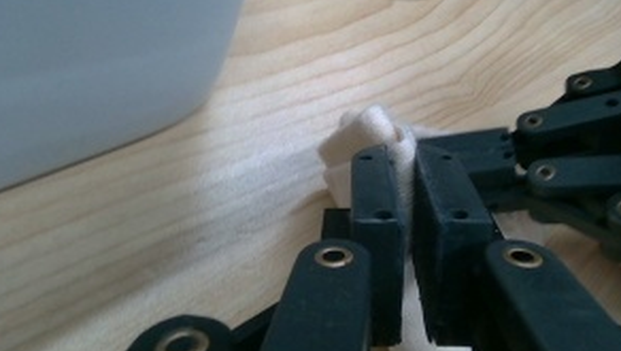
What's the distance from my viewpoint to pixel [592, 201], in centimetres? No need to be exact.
around 12 centimetres

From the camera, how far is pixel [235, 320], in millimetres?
around 133 millimetres

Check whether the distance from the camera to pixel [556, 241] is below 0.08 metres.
no

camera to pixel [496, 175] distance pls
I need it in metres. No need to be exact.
around 0.13 metres

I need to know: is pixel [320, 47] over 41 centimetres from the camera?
no

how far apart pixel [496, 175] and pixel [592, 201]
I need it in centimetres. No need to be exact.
around 3 centimetres

